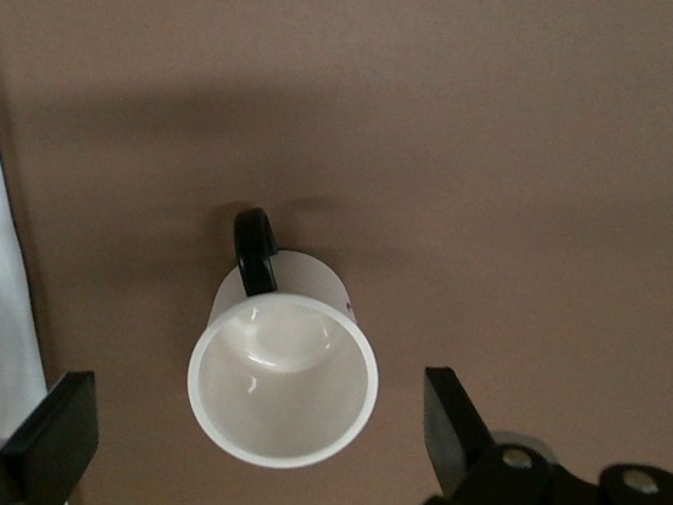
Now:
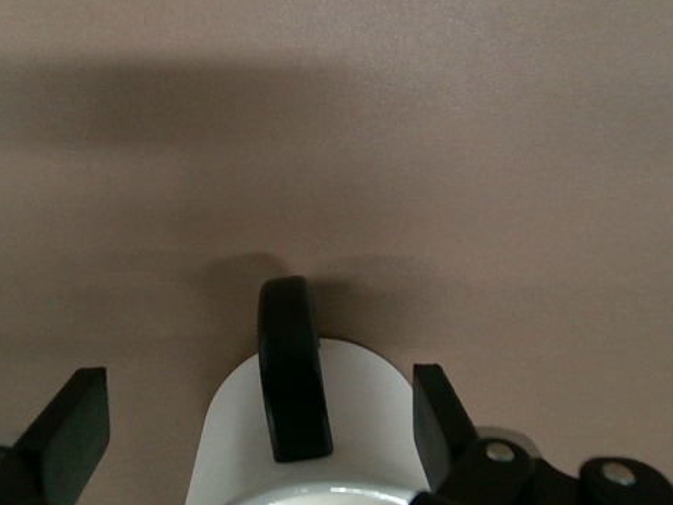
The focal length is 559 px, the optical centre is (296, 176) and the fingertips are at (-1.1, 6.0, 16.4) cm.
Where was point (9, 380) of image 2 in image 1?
[90, 297]
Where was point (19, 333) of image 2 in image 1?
[94, 266]
